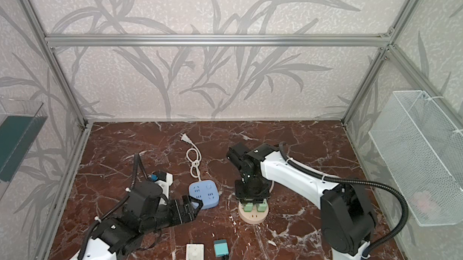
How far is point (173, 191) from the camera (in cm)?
101.4
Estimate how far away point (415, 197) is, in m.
0.77
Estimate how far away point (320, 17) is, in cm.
93.4
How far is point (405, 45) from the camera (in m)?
0.93
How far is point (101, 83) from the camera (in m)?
1.13
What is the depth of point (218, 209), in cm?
96.8
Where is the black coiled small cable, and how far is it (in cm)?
(225, 259), 84.1 cm
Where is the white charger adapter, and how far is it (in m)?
(195, 253), 0.840 m
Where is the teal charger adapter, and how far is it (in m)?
(220, 246), 0.869 m
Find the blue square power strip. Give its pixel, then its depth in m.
(207, 191), 0.978 m
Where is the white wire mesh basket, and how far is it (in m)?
(454, 188), 0.609 m
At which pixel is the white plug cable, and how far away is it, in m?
(193, 155), 1.113 m
